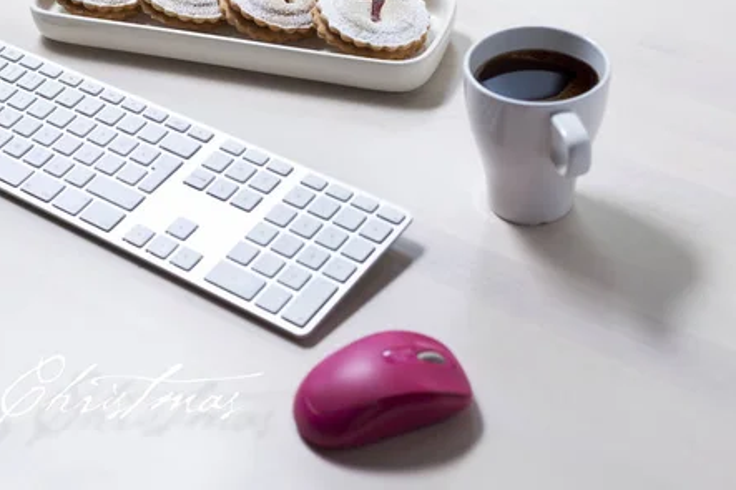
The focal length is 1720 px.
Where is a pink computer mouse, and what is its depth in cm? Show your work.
Location: (379, 391)
Opposite edges: (294, 414), (461, 367)
Size in pixels = sqrt((461 - 294)**2 + (414 - 367)**2) = 173 px
True size ~ 9.8 cm
Depth = focal length * true size / size in pixels = 1720 * 9.8 / 173 = 97.4 cm
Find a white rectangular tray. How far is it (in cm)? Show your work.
Location: (256, 50)
Opposite edges: (37, 27), (439, 60)
Size in pixels = sqrt((439 - 37)**2 + (60 - 27)**2) = 403 px
True size ~ 28.9 cm
Depth = focal length * true size / size in pixels = 1720 * 28.9 / 403 = 123.3 cm
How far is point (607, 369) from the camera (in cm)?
100.7
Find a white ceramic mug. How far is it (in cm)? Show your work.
Location: (534, 128)
Opposite edges: (529, 223), (540, 27)
Size in pixels = sqrt((540 - 529)**2 + (223 - 27)**2) = 196 px
True size ~ 12.1 cm
Depth = focal length * true size / size in pixels = 1720 * 12.1 / 196 = 106.2 cm
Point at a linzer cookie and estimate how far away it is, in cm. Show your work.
Location: (371, 15)
Opposite edges: (318, 0), (426, 32)
Size in pixels = sqrt((426 - 318)**2 + (32 - 0)**2) = 113 px
True size ~ 7.9 cm
Depth = focal length * true size / size in pixels = 1720 * 7.9 / 113 = 120.2 cm
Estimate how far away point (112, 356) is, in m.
1.042
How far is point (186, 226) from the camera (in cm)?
109.9
